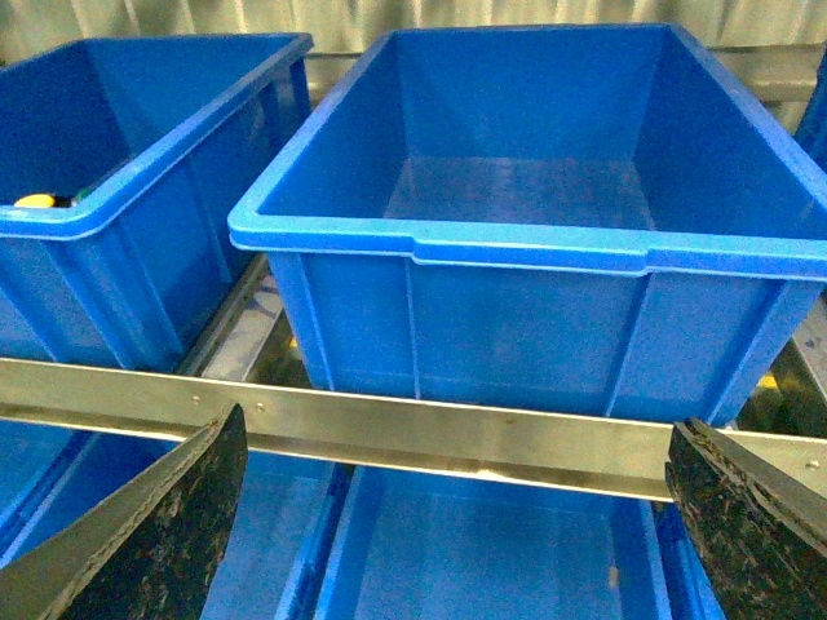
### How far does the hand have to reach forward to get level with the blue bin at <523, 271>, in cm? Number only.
19.2

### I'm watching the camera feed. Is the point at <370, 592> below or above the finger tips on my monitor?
below

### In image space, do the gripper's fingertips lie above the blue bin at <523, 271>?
no

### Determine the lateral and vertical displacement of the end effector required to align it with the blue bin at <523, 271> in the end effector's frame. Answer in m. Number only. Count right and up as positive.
(0.054, -0.055)

